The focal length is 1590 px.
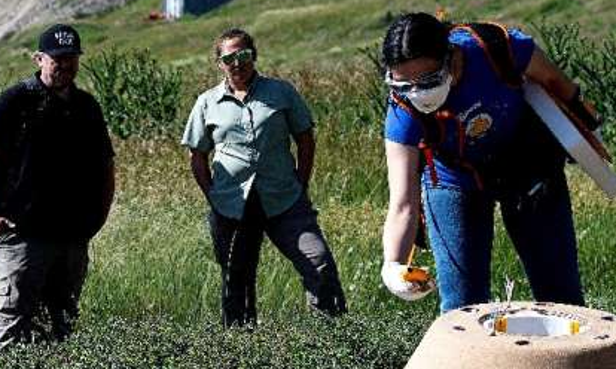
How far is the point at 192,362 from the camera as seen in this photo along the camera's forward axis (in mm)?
7170

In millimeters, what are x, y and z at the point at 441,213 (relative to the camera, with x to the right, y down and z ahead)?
(499, 109, 6041)

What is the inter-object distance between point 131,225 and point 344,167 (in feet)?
9.01

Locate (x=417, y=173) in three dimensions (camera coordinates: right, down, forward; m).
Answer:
(0.38, -0.04, 5.59)

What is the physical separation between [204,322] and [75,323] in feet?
2.83

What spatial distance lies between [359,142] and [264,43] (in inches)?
1250

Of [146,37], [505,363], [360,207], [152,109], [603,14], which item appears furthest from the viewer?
[146,37]

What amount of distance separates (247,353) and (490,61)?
7.52 feet

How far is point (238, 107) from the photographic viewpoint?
828 centimetres

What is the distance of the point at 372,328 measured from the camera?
7611 millimetres

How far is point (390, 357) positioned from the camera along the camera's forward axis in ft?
23.8

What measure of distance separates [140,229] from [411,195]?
5.62 meters

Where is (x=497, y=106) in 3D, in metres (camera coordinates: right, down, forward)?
(0.67, -0.28, 5.71)

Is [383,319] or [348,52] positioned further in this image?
[348,52]

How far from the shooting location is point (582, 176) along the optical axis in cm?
1269

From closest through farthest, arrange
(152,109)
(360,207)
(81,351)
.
1. (81,351)
2. (360,207)
3. (152,109)

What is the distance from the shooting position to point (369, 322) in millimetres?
7751

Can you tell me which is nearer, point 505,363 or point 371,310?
point 505,363

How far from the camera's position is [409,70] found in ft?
17.6

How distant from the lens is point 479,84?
563 cm

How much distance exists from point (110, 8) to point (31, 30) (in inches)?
189

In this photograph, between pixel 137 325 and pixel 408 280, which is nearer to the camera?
pixel 408 280

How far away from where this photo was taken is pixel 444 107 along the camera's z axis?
5613 mm
